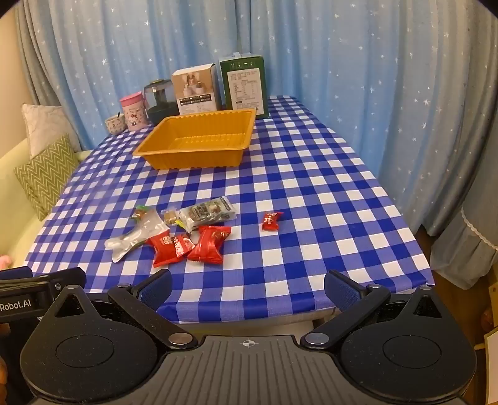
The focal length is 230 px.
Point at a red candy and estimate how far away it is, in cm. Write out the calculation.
Position in the image: (270, 218)
Edge pixels: (270, 230), (274, 212)
Apparent size = √((274 − 270)² + (230 − 212)²) = 18 px
Real size ≈ 2.9 cm
Distance = focal length × real size / apparent size = 230 × 2.9 / 18 = 37.1 cm
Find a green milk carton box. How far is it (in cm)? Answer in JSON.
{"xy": [242, 72], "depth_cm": 58.2}
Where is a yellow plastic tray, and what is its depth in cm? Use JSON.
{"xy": [206, 140], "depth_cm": 61.0}
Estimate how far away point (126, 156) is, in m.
0.621
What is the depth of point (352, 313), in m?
0.067
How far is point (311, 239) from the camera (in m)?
0.339
